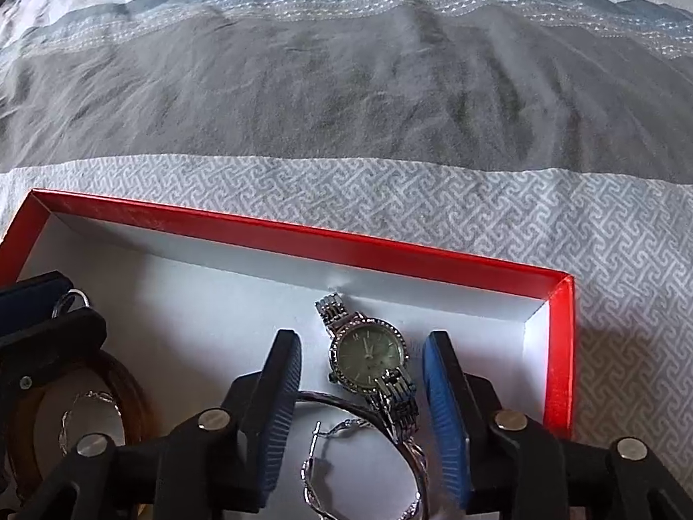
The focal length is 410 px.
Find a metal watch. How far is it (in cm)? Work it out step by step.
Location: (369, 349)
Endpoints: (329, 375), (407, 358)
Size in the image = √((407 − 329)² + (375 − 358)²) = 80 px
Real size ≈ 2.4 cm
Distance = focal length × real size ÷ size in the image = 410 × 2.4 ÷ 80 = 12.3 cm
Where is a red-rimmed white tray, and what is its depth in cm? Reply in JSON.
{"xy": [193, 292], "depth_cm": 14.2}
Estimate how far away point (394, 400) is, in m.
0.115
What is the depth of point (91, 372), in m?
0.127
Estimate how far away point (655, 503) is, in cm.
4.8
